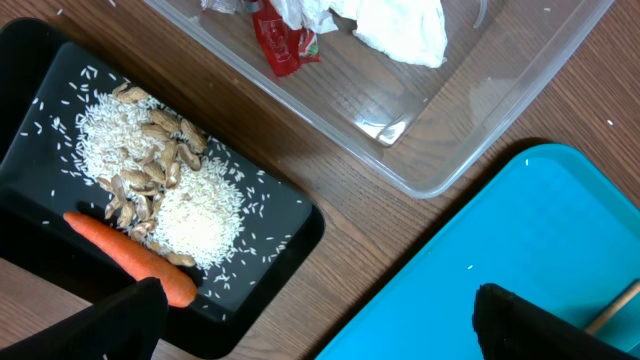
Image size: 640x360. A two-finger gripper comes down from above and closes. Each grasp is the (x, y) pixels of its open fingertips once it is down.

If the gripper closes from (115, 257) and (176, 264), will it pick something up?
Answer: No

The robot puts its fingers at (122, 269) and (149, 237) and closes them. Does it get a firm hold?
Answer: Yes

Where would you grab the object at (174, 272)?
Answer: [[122, 272], [155, 237]]

